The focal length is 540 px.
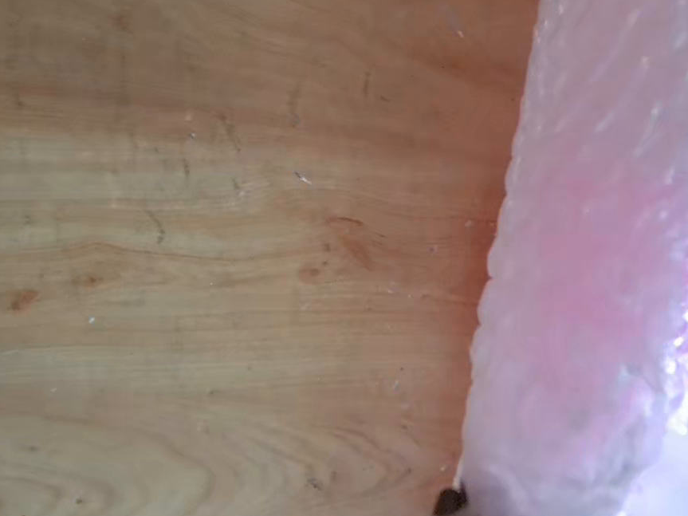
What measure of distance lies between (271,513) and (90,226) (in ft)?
0.39

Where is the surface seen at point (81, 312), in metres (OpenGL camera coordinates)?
(-0.090, -0.017, -0.222)

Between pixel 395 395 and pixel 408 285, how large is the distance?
0.133ft

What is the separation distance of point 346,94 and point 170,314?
0.10 meters

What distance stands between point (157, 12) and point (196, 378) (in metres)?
0.13

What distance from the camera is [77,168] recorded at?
0.726 ft

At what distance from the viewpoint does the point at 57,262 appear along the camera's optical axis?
8.73 inches

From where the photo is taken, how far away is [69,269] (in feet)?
0.73

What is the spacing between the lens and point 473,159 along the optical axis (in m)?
0.21

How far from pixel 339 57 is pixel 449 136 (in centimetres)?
5.3

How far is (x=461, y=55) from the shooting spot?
0.706ft

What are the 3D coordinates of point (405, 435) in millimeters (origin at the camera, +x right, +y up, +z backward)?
(26, -65, -217)

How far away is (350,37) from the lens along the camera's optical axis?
21.7 centimetres

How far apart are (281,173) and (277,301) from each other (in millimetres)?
46

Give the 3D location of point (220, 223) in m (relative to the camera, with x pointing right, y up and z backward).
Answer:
(-0.044, 0.013, -0.219)

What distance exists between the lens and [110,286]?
0.725 feet

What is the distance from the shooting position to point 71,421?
8.73 inches

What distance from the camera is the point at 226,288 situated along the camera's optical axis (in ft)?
0.72
